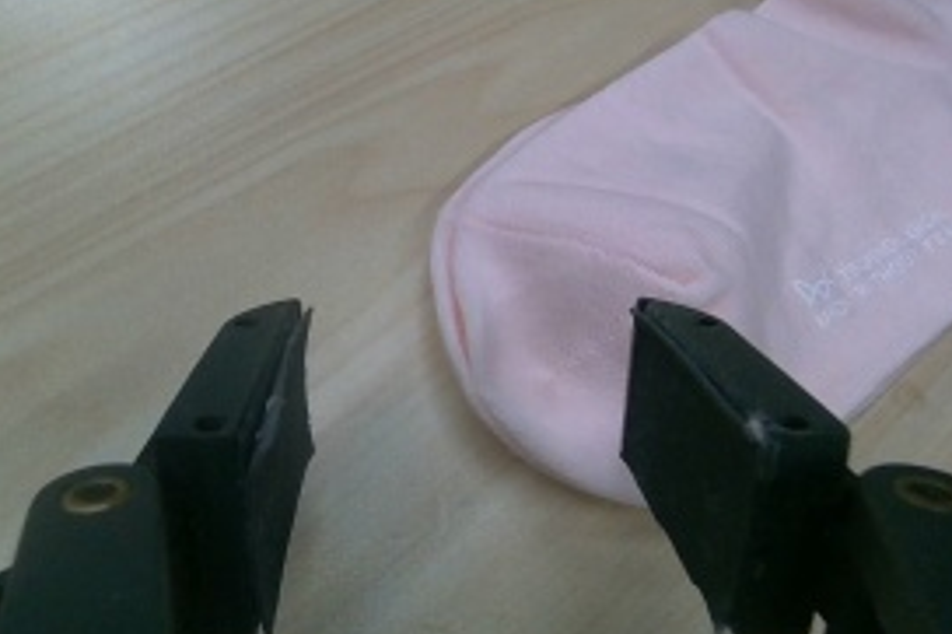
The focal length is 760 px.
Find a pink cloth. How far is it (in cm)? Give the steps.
Location: (813, 176)
Endpoints: (669, 53), (897, 371)
Apparent span = sqrt((897 - 669)^2 + (371 - 53)^2) = 391 px
True span: about 8.2 cm
Depth = focal length * true span / apparent span = 760 * 8.2 / 391 = 15.9 cm
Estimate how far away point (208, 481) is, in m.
0.070
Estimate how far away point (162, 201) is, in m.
0.150
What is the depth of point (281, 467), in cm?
8.5
